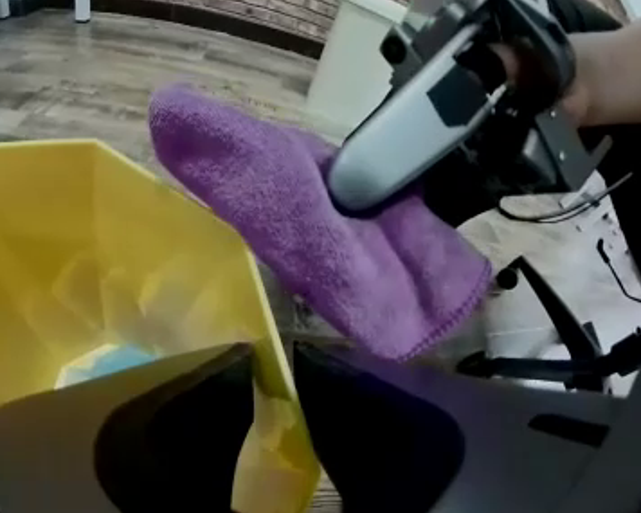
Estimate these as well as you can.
[request] Of the white box at 359,51 and the surface at 296,107, is the latter farther from the camera? (yes/no)
[reply] yes
[request] Of the surface at 276,389 and the surface at 283,60, is the latter farther from the camera? (yes/no)
[reply] yes
[request] Of the surface at 380,326 and the surface at 243,17, is the latter farther from the camera? (yes/no)
[reply] yes
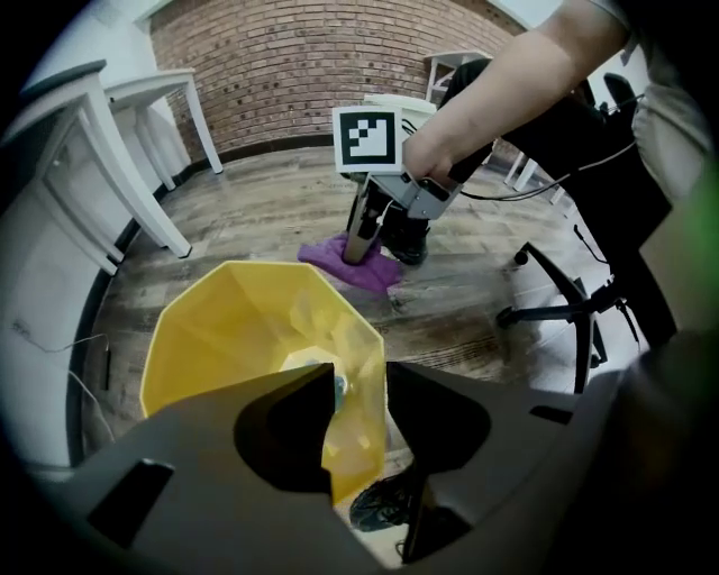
[request] Of the surface at 488,267 and the yellow trash bin at 224,337, is the latter farther from the camera? (yes/no)
[reply] no
[request] Of the surface at 322,289 and the surface at 275,203, is the latter farther from the camera? (yes/no)
[reply] yes
[request] Of the surface at 476,218 and the surface at 371,246, is the latter farther from the camera? (yes/no)
[reply] no
